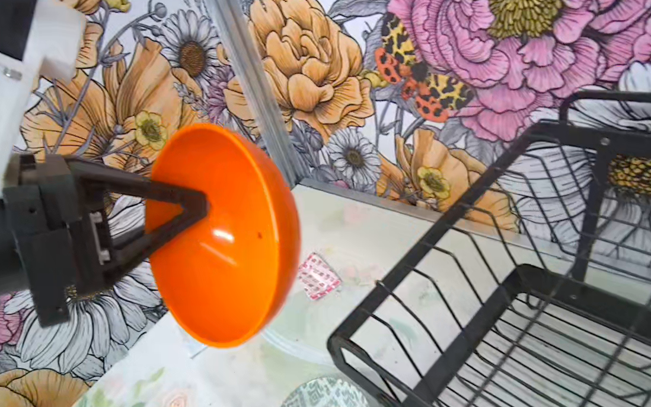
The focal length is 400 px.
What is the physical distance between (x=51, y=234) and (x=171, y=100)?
596 mm

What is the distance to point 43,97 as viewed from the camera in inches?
22.63

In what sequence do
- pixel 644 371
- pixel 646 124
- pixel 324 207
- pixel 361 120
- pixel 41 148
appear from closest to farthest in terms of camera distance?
pixel 644 371
pixel 646 124
pixel 41 148
pixel 361 120
pixel 324 207

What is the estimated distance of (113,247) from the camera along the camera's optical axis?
216 mm

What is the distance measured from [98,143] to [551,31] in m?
0.630

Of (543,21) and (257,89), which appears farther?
(257,89)

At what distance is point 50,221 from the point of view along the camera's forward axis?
0.174m

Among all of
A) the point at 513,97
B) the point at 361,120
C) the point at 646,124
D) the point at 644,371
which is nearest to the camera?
the point at 644,371

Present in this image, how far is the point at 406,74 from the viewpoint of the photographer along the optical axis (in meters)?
0.608

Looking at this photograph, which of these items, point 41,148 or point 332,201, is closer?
point 41,148

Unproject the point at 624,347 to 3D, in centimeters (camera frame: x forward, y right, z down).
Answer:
(42.4, 30.8, 14.3)

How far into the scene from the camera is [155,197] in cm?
22.5

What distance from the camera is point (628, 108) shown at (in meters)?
0.455

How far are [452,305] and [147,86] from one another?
1.923 ft

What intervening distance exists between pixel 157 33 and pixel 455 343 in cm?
63.6

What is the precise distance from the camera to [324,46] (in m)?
0.684

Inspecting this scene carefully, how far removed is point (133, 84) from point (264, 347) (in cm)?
45.7

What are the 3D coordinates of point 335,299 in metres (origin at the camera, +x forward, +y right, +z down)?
(0.615, 0.013, 0.144)

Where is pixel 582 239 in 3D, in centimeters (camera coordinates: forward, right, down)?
(40.6, 24.6, 3.6)

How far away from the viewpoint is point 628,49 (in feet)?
1.406

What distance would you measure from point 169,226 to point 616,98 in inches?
15.90

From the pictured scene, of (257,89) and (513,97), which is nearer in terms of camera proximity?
(513,97)

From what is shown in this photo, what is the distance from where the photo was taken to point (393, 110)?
660mm
